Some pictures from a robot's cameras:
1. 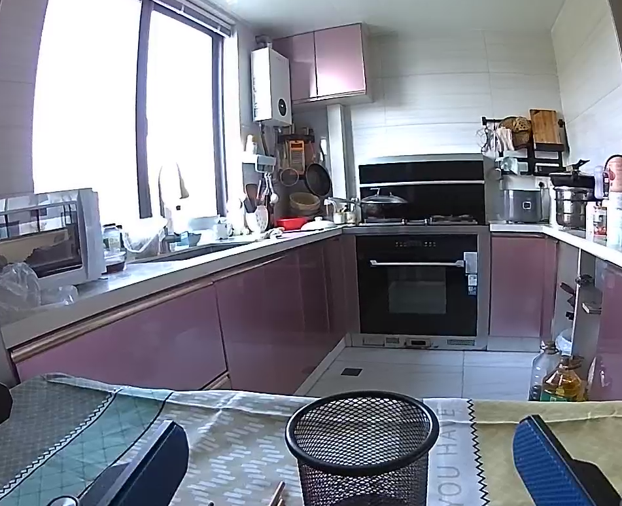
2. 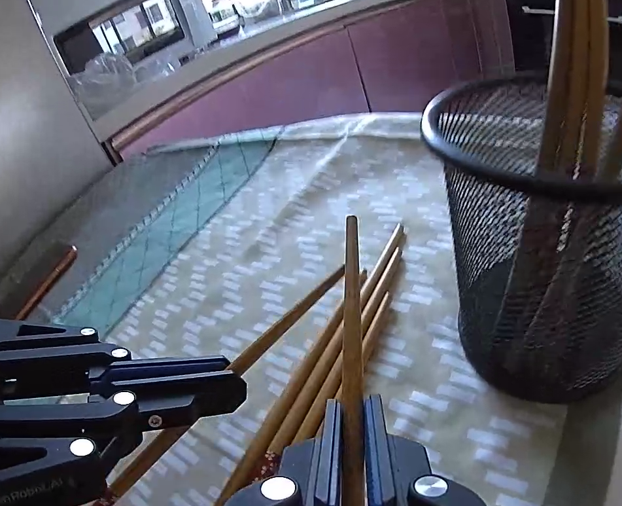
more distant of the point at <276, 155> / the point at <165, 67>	the point at <165, 67>
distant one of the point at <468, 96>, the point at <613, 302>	the point at <468, 96>
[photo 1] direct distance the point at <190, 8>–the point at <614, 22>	2.21 metres
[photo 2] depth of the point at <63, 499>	0.08 metres
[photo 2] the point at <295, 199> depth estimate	0.29 metres
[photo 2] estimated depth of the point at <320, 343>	0.18 metres
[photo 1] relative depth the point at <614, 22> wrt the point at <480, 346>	-1.08 metres
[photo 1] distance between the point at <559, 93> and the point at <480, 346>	1.94 metres
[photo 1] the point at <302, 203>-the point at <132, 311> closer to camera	the point at <132, 311>
